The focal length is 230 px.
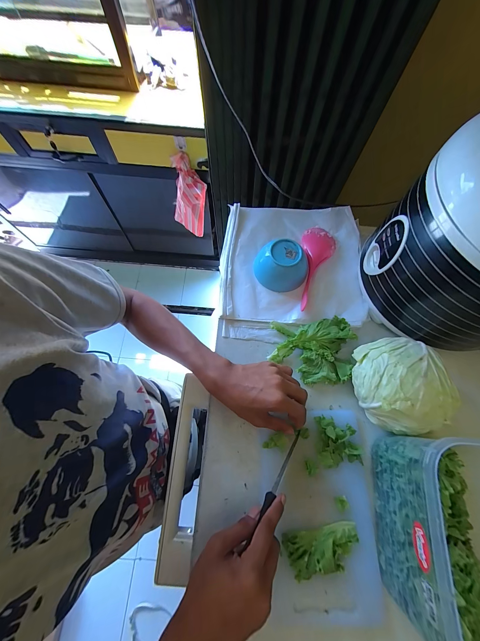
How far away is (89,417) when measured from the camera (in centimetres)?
21.2

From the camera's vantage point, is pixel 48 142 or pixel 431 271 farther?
pixel 48 142

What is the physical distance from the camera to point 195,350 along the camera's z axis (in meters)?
0.35

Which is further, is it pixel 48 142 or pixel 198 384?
pixel 48 142

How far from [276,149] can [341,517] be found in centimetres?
66.2

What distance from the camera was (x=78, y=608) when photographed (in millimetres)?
1051

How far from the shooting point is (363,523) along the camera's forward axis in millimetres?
313

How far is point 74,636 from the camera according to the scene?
1.00 m

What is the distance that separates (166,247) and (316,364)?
172.1cm

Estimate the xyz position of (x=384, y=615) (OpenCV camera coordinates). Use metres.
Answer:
(0.178, 0.363, 0.285)

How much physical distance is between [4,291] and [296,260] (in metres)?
0.36

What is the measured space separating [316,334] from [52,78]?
1233 millimetres

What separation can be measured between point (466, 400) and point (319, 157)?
54.9cm

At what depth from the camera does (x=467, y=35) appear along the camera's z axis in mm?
347

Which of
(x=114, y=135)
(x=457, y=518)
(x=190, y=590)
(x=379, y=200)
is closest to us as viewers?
(x=190, y=590)

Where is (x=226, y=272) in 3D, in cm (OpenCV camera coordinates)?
(-2.5, -9.0, 43.5)

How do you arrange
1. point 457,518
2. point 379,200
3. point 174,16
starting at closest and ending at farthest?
point 457,518 < point 379,200 < point 174,16

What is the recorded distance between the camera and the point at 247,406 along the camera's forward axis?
30.6 centimetres

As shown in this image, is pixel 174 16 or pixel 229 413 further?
pixel 174 16

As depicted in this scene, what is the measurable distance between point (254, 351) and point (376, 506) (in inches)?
10.66

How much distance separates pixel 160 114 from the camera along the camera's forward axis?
769 millimetres

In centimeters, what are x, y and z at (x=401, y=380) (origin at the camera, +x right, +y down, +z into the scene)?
(21.6, 8.0, 30.8)

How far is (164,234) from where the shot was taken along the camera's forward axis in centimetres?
171.3
